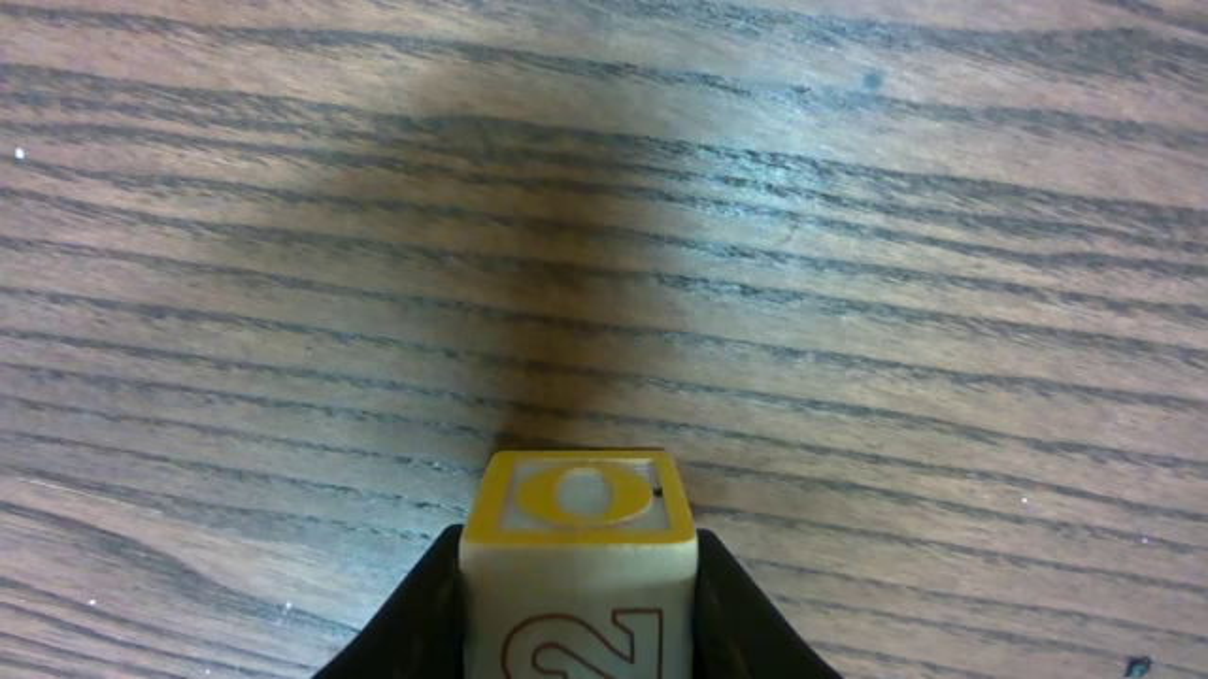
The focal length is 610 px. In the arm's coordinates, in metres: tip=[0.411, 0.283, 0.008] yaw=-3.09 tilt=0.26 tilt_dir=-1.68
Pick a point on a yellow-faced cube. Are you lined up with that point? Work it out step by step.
Yellow-faced cube: at (576, 557)
Where the gripper would land: (597, 561)
Offset right in the picture ≈ -0.003 m
Offset up in the picture ≈ 0.011 m
Picture right, in the arm's axes = (cos(yaw), sin(yaw)) = (cos(-3.09), sin(-3.09)) = (-0.999, -0.052)
Picture up, in the arm's axes = (-sin(yaw), cos(yaw)) = (0.052, -0.999)
Move = offset right × picture right + offset up × picture up = -0.003 × (-0.999, -0.052) + 0.011 × (0.052, -0.999) = (0.004, -0.011) m
New position = tip + move = (0.411, 0.283) + (0.004, -0.011) = (0.415, 0.272) m
Length of the move = √(0.004² + (-0.011)²) = 0.012 m
Lined up (within 0.02 m)? 0.012 < 0.02, so yes
